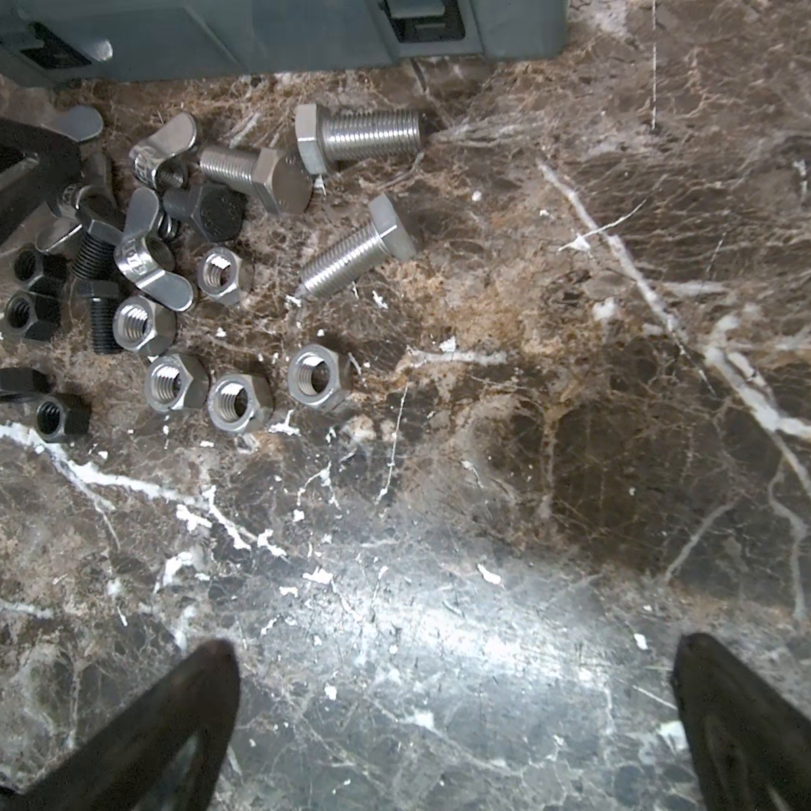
A cursor meant for the silver screw located at (384, 240) was placed on the silver nut located at (240, 403) by mistake. Which direction, as seen in this photo, corrects it: right or left?

right

From the camera's view, a person staring at the black nut located at (15, 384) hears 'look at the silver nut located at (240, 403)'. Which way do they turn, right or left?

right

To bring the black nut located at (15, 384) into the middle of the view after focusing on the silver screw located at (384, 240), should I tell the operator to pan right or left?

left

Would the grey organiser box located at (46, 43) be right of centre in a horizontally flipped copy of this image?

yes

